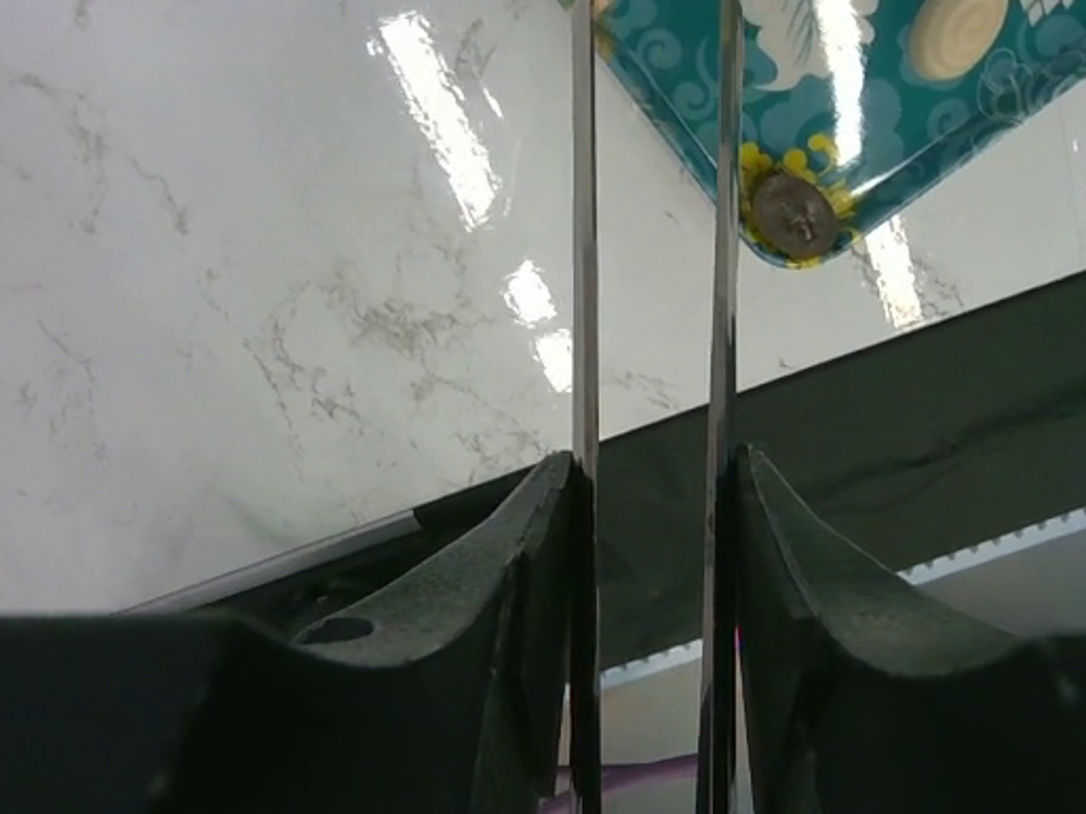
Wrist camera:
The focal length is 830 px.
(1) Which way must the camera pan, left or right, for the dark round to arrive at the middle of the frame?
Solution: right
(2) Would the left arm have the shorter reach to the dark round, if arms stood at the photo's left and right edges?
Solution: no
